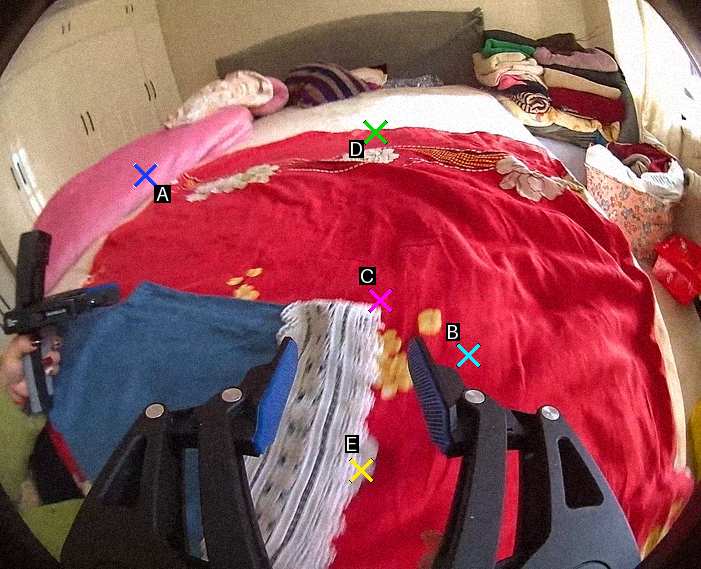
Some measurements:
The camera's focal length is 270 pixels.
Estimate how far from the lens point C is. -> 0.192m
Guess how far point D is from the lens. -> 0.531m
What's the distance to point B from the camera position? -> 0.154m
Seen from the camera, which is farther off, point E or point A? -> point A
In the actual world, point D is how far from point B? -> 0.529m
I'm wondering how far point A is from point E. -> 0.930m
